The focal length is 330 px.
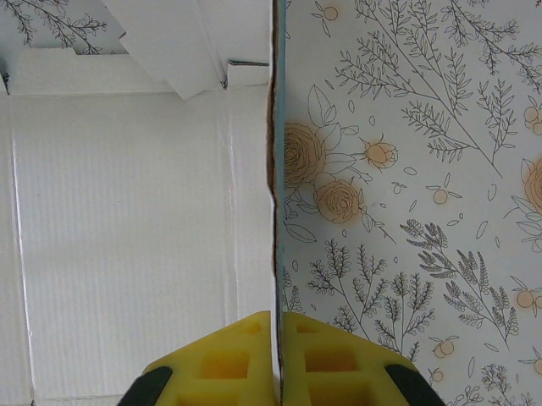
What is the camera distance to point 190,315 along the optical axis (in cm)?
20.8

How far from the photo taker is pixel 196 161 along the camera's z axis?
20.2cm

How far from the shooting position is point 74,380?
0.21 meters

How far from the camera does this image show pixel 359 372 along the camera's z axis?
0.06m

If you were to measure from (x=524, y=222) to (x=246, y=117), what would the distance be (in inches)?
7.50

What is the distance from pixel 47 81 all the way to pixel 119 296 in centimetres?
13.7

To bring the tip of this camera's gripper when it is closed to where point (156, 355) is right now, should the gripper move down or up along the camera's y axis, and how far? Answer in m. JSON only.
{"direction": "down", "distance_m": 0.062}

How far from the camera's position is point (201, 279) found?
0.21 meters

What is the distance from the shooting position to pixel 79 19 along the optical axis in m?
0.19

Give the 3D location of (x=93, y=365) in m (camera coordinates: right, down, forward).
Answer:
(-0.114, 0.104, 0.208)

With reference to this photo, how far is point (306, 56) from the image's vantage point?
0.20 metres

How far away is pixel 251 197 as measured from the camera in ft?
0.67

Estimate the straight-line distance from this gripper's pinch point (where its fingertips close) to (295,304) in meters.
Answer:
0.12

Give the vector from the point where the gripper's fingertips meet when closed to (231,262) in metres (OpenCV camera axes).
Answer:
(-0.027, 0.002, 0.113)

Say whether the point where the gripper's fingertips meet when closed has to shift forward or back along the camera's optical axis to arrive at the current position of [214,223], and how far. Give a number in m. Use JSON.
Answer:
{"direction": "forward", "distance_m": 0.111}

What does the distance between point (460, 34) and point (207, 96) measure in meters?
0.16

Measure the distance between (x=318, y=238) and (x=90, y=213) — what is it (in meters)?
0.14

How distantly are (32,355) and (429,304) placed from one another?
25.5cm

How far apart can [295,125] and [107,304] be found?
0.16 metres

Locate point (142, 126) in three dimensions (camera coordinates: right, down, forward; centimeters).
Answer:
(-7.9, -4.6, 19.9)

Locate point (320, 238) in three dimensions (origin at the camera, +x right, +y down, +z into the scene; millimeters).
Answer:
(29, 22, 208)

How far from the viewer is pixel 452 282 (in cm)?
21.2
